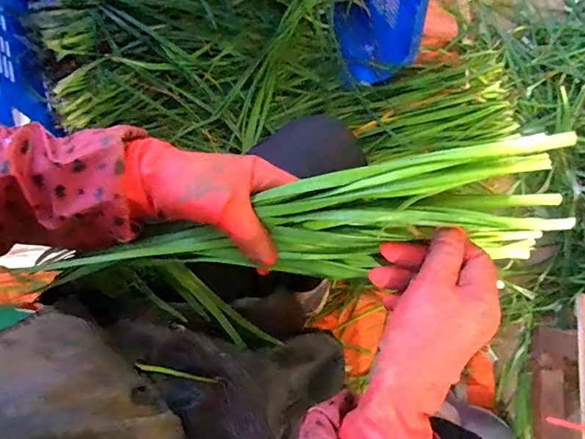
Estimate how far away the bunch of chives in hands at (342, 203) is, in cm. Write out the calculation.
Opposite edges: (76, 274), (561, 196)
True size ≈ 37.8 cm
Size in pixels = √((561 - 76)² + (274 - 196)²) = 491 px
Focal length ≈ 420 px
Distance = focal length × true size / size in pixels = 420 × 37.8 / 491 = 32.3 cm
